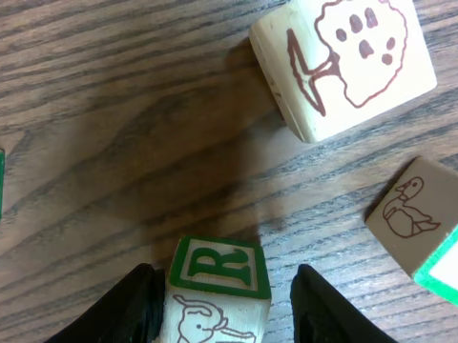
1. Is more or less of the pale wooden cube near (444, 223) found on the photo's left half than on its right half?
less
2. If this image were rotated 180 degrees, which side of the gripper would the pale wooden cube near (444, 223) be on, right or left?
left
